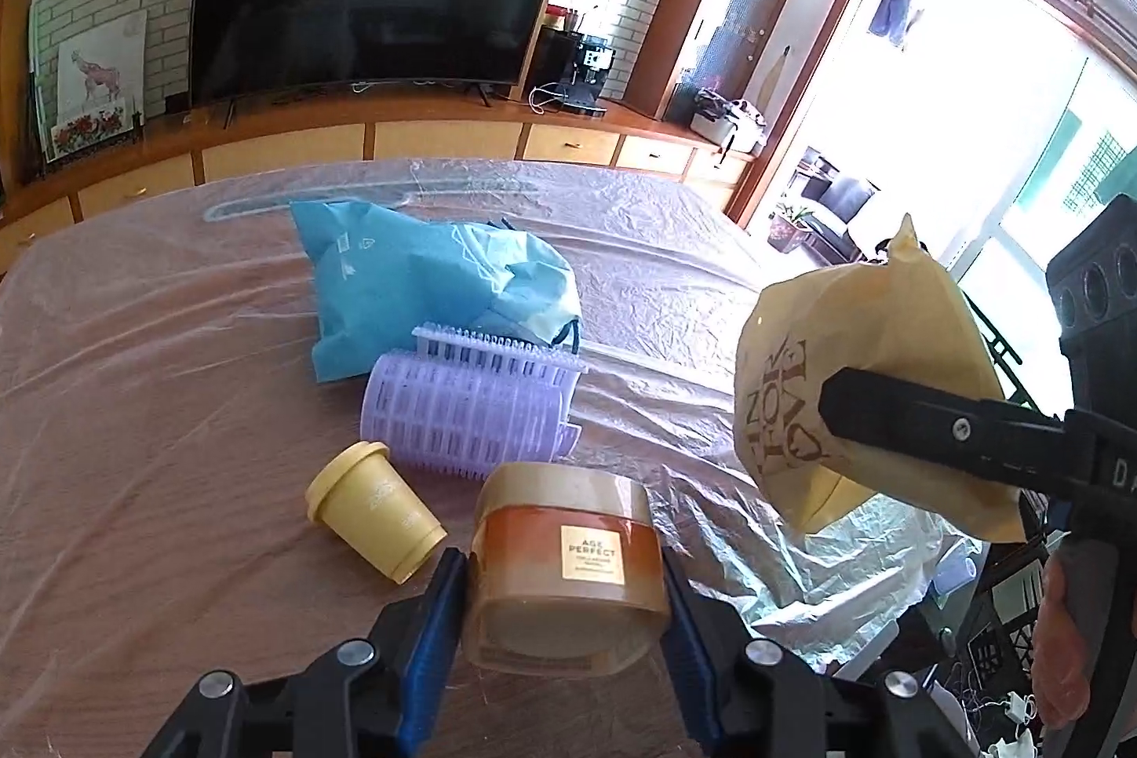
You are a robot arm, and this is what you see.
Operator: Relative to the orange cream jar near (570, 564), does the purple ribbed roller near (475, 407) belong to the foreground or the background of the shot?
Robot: The background
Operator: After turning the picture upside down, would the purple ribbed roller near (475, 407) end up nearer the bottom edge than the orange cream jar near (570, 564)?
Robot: Yes
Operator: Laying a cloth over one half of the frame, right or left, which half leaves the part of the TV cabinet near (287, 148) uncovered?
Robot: Right
